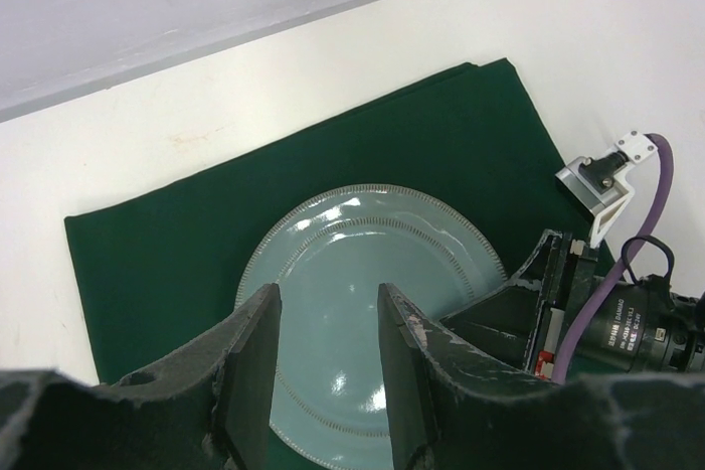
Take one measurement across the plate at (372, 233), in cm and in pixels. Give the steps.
Physical size ~ 23.6 cm
Edges: (280, 438), (421, 194)
Apparent size = sqrt((421 - 280)**2 + (438 - 194)**2) = 282 px
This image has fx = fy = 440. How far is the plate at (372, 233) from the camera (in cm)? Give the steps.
Depth = focal length * physical size / apparent size = 440 * 23.6 / 282 = 36.8 cm
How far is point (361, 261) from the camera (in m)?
0.381
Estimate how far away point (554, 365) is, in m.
0.265
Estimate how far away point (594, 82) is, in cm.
41.6
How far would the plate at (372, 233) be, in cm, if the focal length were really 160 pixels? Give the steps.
Depth = focal length * physical size / apparent size = 160 * 23.6 / 282 = 13.4 cm
